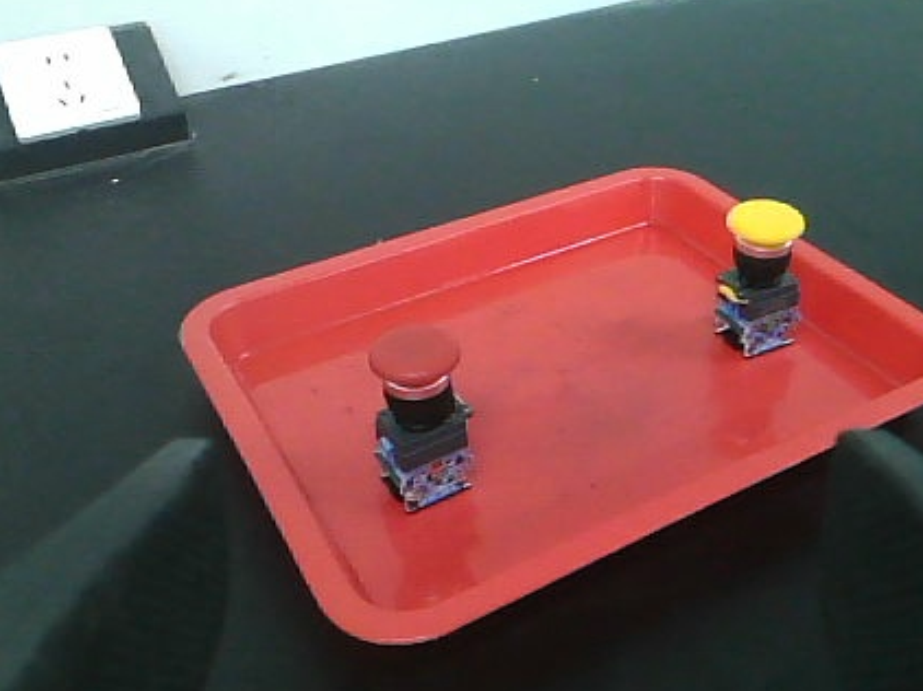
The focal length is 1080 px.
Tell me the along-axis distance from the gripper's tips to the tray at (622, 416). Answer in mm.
362
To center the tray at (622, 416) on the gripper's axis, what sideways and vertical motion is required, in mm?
49 to the right; 209 down
